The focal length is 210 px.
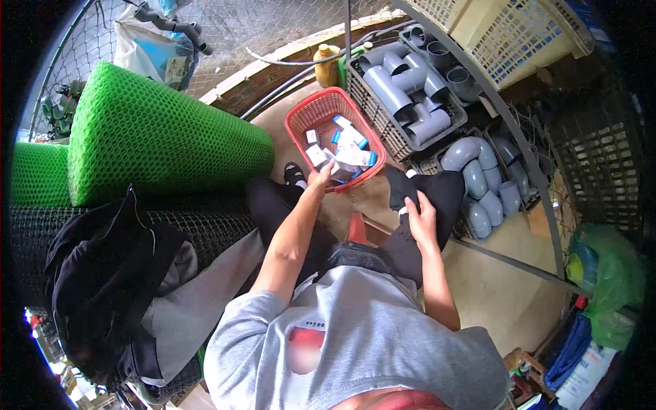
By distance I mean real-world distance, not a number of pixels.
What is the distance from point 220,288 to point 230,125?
663 mm

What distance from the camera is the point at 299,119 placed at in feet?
3.173

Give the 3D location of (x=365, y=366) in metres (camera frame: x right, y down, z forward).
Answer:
(0.034, 0.170, 0.177)

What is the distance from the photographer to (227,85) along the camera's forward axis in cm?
92.8

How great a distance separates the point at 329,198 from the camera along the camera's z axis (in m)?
1.197

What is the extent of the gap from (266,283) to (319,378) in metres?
0.220

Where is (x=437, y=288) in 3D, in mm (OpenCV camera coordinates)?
(234, 179, 409)

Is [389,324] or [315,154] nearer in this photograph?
[389,324]

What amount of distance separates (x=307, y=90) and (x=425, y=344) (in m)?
1.283

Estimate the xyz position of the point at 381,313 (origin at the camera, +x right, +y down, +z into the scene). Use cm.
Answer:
(7.3, 16.2, 29.1)

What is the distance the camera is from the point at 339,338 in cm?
22.0

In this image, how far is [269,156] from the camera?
104.2 centimetres

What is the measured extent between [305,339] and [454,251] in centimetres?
127.4

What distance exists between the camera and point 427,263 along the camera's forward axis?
43.9 cm

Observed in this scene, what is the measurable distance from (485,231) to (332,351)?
0.887 metres

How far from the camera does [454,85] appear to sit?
2.114 feet

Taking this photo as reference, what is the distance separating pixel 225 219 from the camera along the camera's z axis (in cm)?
58.5

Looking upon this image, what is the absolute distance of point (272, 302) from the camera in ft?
0.933

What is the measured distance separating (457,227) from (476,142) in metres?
0.429

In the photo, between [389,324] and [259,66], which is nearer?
[389,324]
